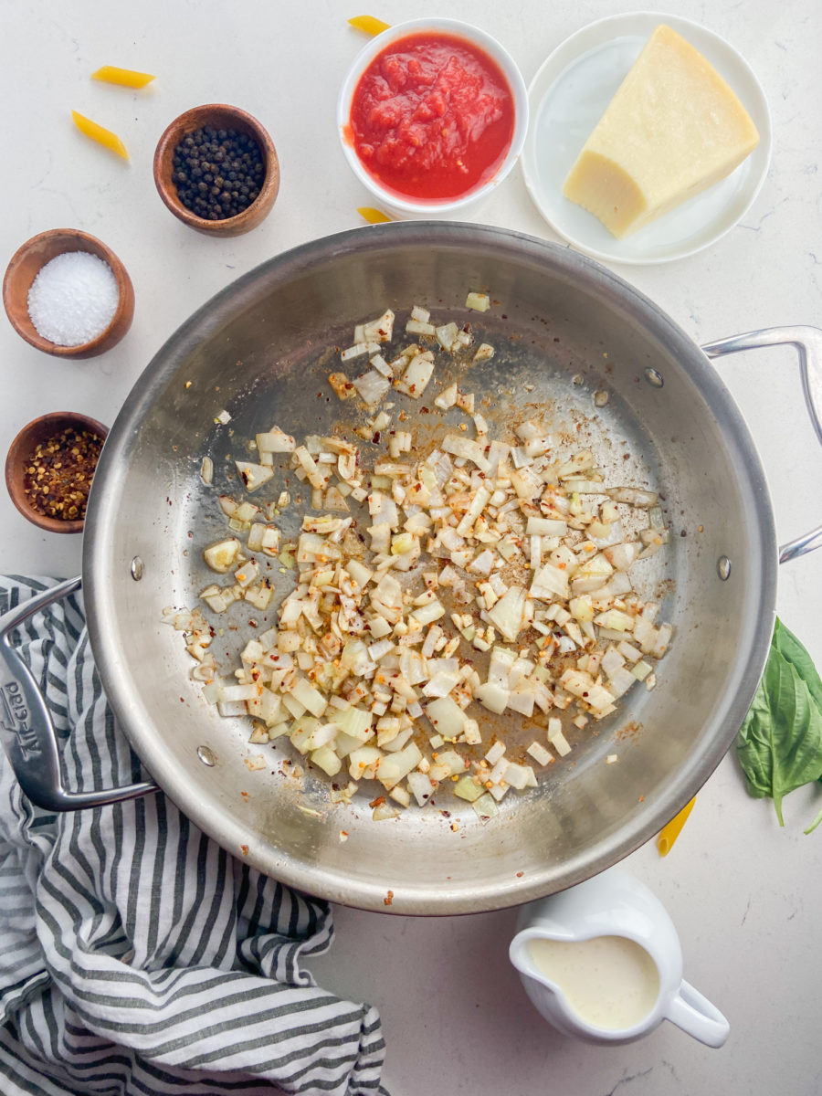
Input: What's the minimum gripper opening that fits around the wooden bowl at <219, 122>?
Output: The wooden bowl at <219, 122>: about 2.6 inches.
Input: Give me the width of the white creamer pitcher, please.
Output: Approximately 3.0 inches.
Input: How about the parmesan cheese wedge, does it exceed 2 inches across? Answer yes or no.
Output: yes
